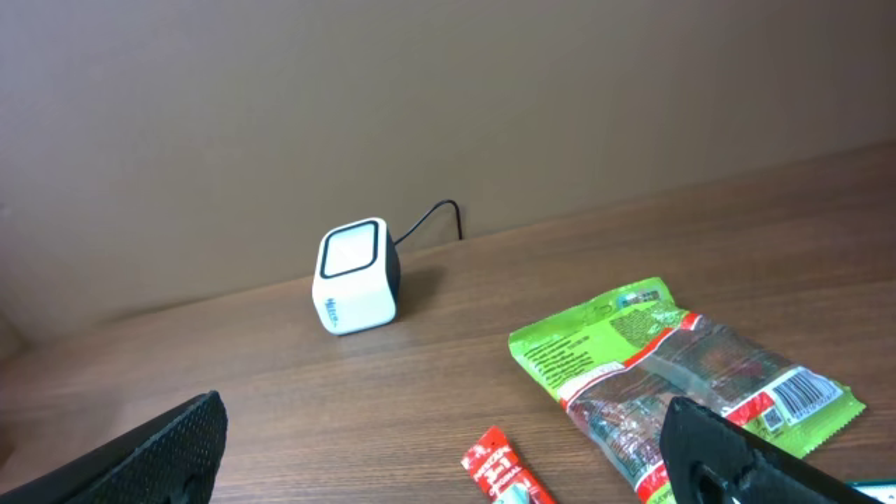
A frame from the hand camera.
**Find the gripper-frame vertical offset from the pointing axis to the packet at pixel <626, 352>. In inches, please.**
The up/down move of the end effector in its own frame that lines it up with the packet at pixel <626, 352> is 4.9 inches down.

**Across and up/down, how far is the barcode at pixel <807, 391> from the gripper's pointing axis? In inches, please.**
The gripper should go 8.1 inches to the right and 4.2 inches down.

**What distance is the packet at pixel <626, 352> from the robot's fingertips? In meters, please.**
0.259 meters away.

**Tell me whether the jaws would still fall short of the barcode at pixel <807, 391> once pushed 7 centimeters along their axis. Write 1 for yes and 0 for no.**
1

